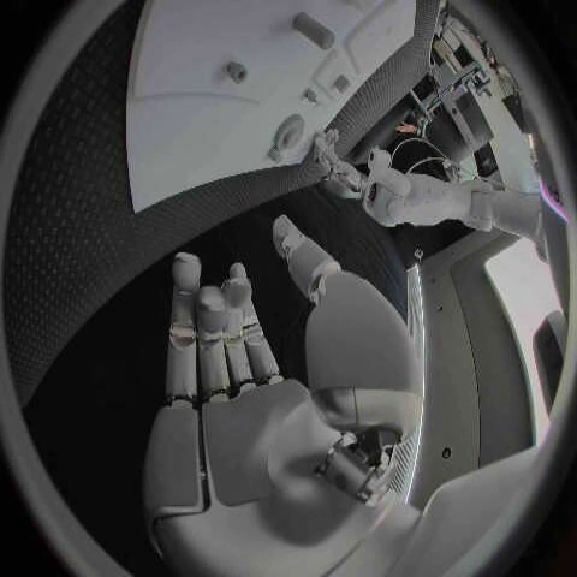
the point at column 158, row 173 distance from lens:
123 mm
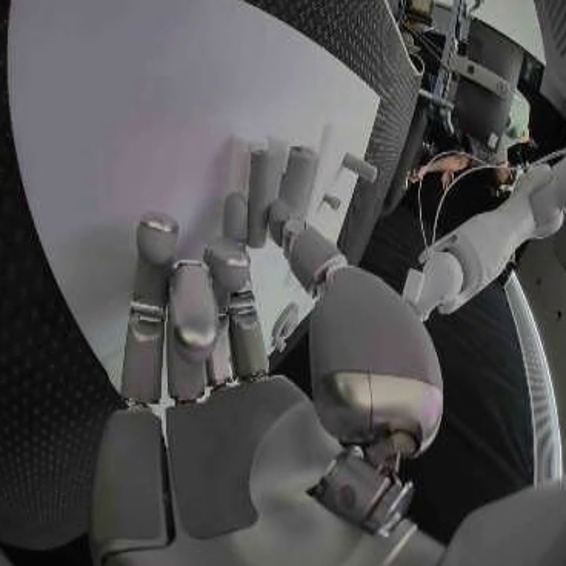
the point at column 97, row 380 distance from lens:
112 mm
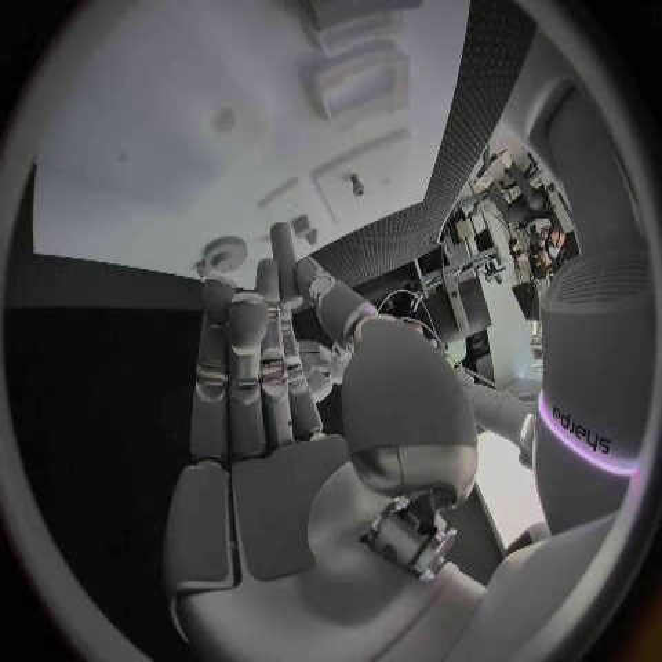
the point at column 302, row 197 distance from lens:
201 mm
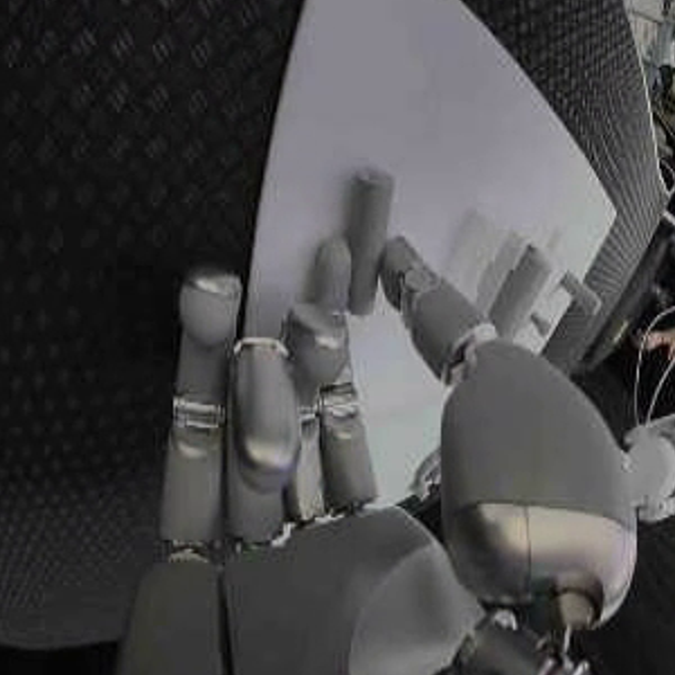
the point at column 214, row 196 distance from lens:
98 mm
